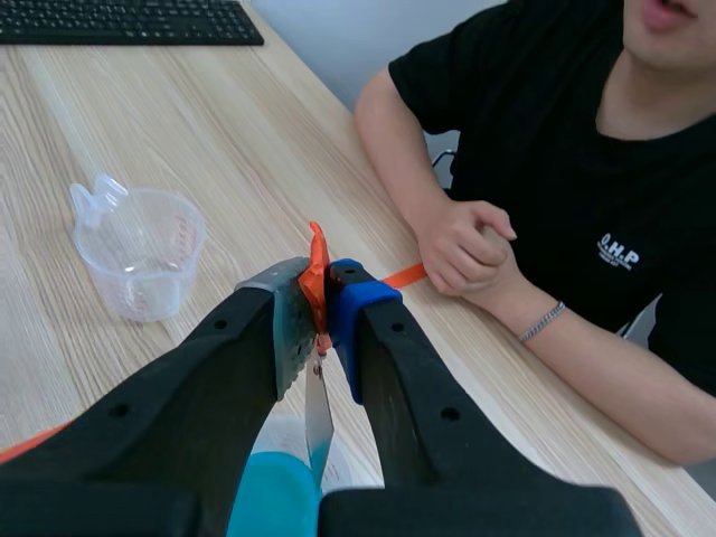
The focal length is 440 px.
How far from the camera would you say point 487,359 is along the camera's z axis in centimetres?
48.4

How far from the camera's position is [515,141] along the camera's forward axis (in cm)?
55.1

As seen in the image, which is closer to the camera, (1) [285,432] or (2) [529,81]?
(1) [285,432]

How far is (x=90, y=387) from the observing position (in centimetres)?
34.1

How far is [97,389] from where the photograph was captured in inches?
13.45

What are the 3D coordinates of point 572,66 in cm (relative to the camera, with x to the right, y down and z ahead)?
(23.6, -22.7, 49.3)

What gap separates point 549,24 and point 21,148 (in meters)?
0.597

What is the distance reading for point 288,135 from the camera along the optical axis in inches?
24.02

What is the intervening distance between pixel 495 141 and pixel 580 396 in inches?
13.01

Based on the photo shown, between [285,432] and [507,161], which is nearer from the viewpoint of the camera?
[285,432]

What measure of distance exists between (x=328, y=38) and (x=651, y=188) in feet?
2.104

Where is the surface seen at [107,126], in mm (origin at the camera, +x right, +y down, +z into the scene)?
(-305, -165, 514)

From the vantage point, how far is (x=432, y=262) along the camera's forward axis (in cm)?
50.0

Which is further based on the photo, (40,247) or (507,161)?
(507,161)

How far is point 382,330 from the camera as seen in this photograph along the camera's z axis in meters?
0.090

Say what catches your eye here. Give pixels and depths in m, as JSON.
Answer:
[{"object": "blue liquid", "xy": [274, 497], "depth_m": 0.320}, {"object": "tag", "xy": [316, 283], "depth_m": 0.119}, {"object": "empty cup", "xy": [138, 252], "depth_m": 0.404}, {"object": "plate", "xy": [284, 434], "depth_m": 0.367}]

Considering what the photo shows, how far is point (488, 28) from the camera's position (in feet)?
1.771

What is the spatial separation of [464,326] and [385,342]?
1.430 ft
